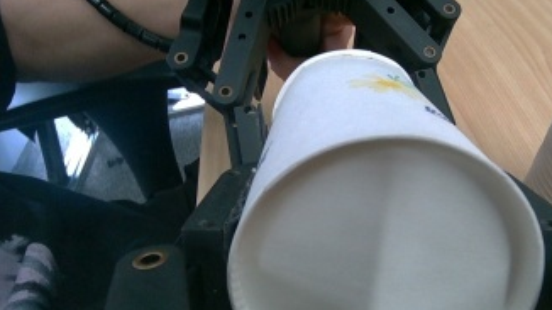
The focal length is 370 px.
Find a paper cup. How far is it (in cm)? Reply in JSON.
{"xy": [386, 260], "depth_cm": 7.1}
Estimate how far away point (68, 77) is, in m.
0.308
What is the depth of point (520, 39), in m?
0.366
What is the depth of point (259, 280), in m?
0.071
